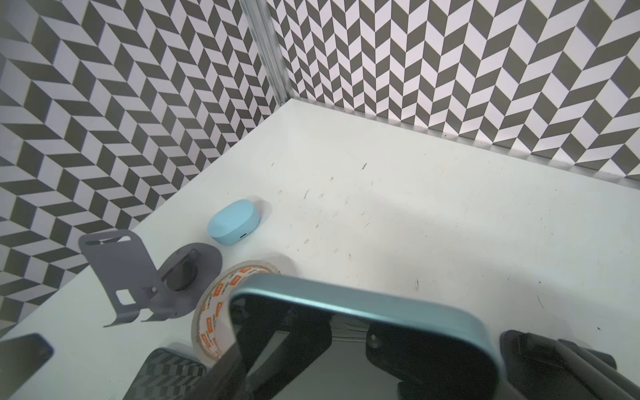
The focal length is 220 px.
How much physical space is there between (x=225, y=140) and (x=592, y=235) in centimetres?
55.6

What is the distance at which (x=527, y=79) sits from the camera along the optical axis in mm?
262

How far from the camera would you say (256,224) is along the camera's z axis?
286mm

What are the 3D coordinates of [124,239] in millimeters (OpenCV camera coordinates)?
(-282, 37, 288)

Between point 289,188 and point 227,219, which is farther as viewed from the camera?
point 289,188

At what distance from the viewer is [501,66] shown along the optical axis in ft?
0.874

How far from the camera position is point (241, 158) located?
37.3 centimetres

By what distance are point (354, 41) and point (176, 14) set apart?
256 mm

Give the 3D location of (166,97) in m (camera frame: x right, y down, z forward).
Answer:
(-0.268, -0.160, 0.341)

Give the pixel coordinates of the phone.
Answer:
(363, 306)

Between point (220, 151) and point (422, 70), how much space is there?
1.263 ft

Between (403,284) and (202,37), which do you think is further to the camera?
(202,37)

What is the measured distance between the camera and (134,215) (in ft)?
1.183

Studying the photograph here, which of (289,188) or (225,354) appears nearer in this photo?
(225,354)

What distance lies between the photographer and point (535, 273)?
8.48 inches

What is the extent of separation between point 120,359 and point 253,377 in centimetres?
24.8

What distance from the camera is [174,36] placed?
1.060 ft

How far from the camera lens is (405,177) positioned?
307mm
